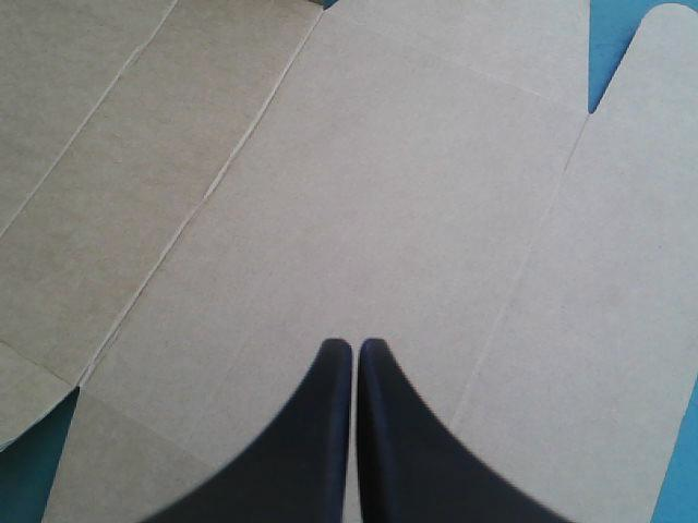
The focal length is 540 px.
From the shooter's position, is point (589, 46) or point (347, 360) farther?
point (589, 46)

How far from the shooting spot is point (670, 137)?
321mm

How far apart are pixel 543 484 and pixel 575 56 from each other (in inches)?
9.86

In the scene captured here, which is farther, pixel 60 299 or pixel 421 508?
pixel 60 299

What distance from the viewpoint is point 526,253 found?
0.992 ft

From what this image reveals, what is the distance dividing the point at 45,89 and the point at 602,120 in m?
0.347

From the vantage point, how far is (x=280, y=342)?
0.292 meters

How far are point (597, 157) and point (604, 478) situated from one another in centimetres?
17.4

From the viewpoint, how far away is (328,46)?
13.74 inches

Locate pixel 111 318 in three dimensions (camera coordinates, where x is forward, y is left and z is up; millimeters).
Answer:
(299, 130, -46)

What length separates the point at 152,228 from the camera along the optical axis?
315 millimetres

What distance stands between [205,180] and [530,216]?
0.628 feet

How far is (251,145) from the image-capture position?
1.080 ft

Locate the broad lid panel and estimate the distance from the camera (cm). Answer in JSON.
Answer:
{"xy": [383, 195], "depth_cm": 31.6}

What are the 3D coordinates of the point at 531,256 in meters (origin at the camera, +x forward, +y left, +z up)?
(0.302, -0.103, -0.011)

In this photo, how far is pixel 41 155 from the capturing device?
332 millimetres

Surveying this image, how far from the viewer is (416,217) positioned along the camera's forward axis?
31.1cm

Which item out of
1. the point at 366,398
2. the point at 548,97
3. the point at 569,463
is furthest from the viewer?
the point at 548,97
